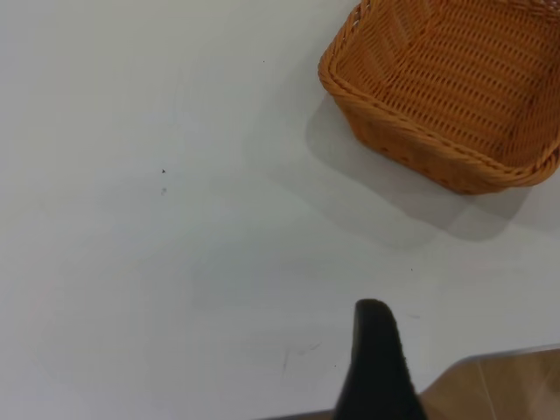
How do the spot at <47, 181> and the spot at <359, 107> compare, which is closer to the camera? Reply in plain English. Of the spot at <47, 181> and the spot at <359, 107>, nearest the camera position is the spot at <359, 107>.
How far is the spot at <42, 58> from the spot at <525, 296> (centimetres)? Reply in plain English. As the crow flies, the spot at <42, 58> to the spot at <525, 296> is 53.4 cm.
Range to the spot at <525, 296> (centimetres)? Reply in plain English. The spot at <525, 296> is at a depth of 43.6 cm.
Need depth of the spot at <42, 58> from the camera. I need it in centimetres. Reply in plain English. Looking through the camera, the spot at <42, 58> is about 58.4 cm away.
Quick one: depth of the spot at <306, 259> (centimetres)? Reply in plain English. Seen from the camera, the spot at <306, 259> lies at a depth of 45.5 cm.
